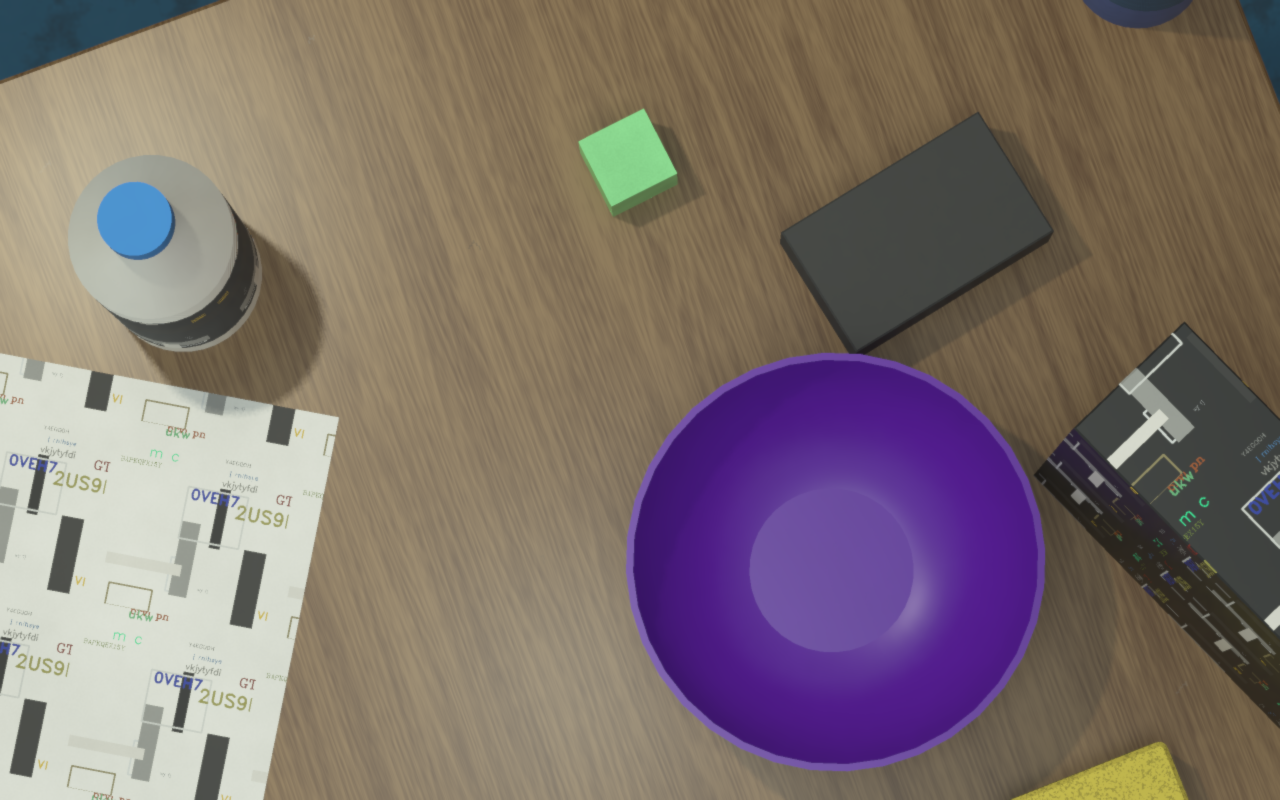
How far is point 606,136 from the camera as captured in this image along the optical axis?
1.925 m

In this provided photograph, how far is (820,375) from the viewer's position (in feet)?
6.228

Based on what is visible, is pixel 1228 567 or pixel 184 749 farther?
pixel 184 749

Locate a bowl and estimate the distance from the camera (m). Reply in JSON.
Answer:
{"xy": [835, 562], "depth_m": 1.932}

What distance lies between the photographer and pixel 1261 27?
270.7 centimetres

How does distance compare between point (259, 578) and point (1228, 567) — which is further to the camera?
point (259, 578)

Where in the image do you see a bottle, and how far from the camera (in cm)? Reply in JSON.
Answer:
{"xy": [165, 253], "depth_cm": 180.3}

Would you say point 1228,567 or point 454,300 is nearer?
point 1228,567

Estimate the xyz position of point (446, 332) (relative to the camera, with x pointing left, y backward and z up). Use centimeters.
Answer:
(8.5, -194.9, 3.0)

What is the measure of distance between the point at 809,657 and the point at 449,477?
0.576 ft

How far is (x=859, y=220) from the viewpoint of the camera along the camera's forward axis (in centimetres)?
191.5

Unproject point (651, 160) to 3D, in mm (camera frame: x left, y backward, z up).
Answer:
(-5, -1923, 104)

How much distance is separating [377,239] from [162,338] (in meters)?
0.113

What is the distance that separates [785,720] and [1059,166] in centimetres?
27.3

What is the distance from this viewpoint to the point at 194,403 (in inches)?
76.67

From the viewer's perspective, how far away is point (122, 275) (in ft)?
5.943

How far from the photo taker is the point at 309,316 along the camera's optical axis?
1.951 m

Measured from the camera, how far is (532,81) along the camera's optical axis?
1.960 metres

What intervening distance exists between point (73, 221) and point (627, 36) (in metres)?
0.276
